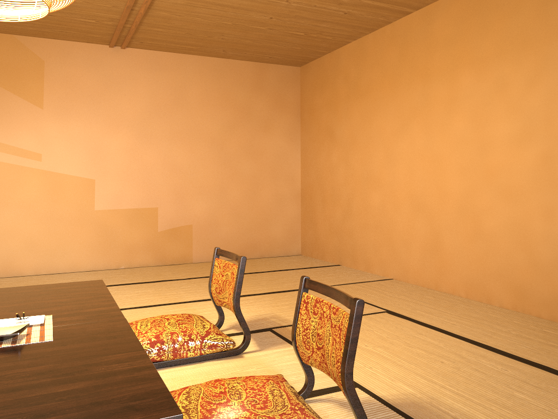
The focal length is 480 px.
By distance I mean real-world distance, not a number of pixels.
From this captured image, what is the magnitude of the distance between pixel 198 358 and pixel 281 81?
452 centimetres

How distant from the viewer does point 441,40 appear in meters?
4.12

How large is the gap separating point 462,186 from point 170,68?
358 centimetres

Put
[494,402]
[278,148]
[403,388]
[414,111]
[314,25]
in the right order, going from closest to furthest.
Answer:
1. [494,402]
2. [403,388]
3. [414,111]
4. [314,25]
5. [278,148]

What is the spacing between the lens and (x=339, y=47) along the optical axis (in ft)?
18.0

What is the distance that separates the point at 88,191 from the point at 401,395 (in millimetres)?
4317

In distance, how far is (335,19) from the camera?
15.1 ft

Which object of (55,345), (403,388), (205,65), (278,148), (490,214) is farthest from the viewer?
(278,148)

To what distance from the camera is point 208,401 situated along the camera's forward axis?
1.72m

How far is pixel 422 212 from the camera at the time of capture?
440 cm

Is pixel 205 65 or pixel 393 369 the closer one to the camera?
pixel 393 369

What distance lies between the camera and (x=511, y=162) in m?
3.53

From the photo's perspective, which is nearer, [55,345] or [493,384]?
[55,345]

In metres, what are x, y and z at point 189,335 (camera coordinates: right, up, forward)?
(-0.47, -0.61, 2.54)

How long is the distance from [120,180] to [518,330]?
14.0 ft

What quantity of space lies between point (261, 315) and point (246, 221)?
279 centimetres

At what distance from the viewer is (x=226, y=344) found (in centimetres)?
258

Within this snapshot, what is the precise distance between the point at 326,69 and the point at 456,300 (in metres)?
3.23

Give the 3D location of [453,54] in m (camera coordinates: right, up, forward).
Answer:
(1.44, 1.36, 4.00)

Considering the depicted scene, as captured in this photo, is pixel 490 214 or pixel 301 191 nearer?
pixel 490 214

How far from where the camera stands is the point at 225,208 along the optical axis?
6055 millimetres

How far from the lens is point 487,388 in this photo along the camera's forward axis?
86.6 inches

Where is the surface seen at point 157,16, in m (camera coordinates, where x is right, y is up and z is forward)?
(-1.13, 1.87, 4.47)
